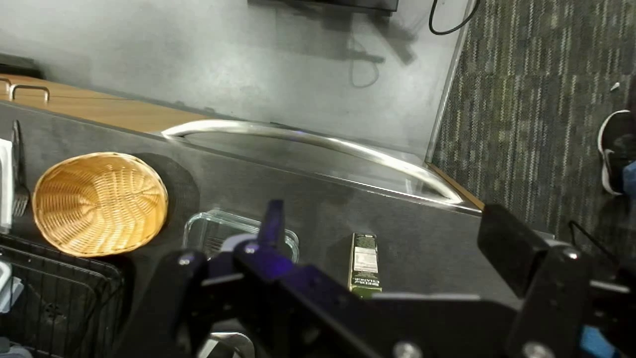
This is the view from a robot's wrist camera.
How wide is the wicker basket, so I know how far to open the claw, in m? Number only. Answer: 0.163
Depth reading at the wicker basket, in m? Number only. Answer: 0.622
